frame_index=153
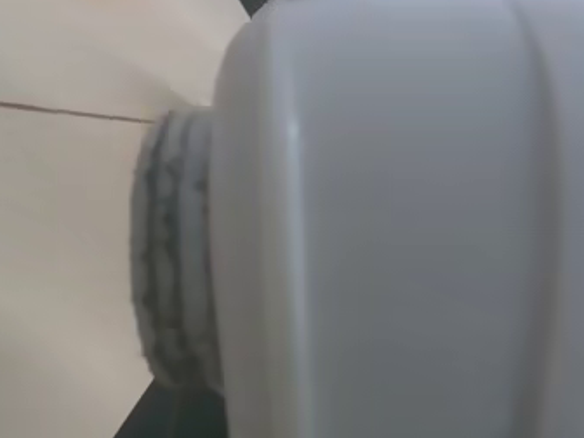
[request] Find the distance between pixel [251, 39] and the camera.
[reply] About 57 millimetres from the camera.
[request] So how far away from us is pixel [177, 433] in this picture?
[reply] Roughly 62 millimetres.
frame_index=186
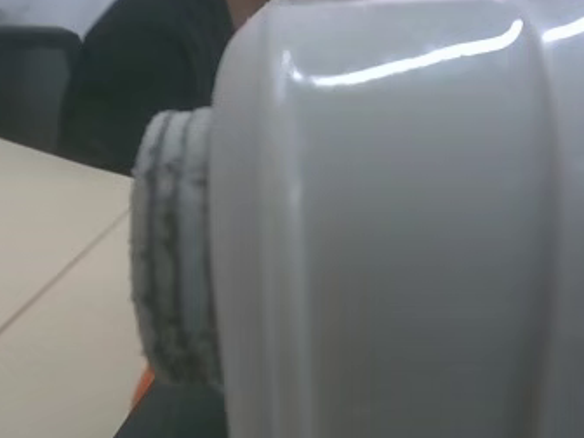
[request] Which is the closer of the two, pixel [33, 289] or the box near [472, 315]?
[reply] It's the box near [472, 315].
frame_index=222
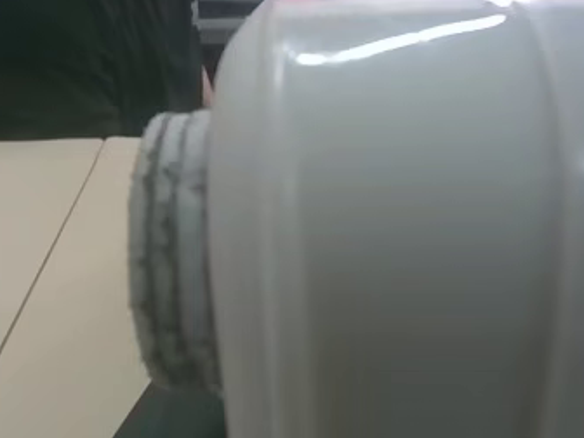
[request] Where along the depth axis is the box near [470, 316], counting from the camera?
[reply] Around 53 millimetres.
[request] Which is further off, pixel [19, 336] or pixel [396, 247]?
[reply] That's pixel [19, 336].
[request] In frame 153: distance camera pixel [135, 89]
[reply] Depth: 390 millimetres.
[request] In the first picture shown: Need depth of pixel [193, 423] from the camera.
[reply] Its depth is about 63 millimetres.
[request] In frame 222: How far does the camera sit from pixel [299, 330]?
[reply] It's roughly 52 millimetres from the lens.
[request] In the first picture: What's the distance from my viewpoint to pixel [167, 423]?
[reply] Looks like 64 millimetres.
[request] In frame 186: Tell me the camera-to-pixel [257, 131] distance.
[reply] Approximately 53 millimetres.
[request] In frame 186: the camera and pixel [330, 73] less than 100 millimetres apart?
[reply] Yes
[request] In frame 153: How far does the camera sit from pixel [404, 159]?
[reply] Depth: 51 millimetres.
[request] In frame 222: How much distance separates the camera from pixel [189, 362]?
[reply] 60 millimetres.
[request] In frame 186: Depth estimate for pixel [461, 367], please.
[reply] Maybe 52 millimetres.
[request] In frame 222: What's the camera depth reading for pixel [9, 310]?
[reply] Looks like 442 millimetres.
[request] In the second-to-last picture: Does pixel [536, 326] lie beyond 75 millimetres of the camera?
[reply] No
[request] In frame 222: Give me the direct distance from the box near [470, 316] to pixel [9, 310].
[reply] About 440 millimetres apart.
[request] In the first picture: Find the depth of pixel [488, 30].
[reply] About 57 millimetres from the camera.
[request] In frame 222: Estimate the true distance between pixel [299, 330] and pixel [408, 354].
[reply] Close to 9 millimetres.
